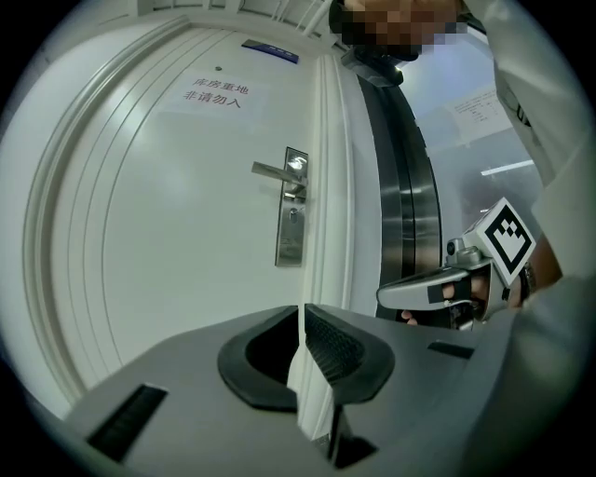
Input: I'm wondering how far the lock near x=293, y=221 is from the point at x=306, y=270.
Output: 13.0 centimetres.
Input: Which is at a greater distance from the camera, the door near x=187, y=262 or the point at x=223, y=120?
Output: The point at x=223, y=120.
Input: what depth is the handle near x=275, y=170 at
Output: 27.3 centimetres.
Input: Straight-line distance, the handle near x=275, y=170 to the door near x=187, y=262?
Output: 26.7 centimetres.
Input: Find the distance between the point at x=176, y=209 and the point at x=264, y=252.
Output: 22.3 centimetres.
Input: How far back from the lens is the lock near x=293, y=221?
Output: 34.9 centimetres.
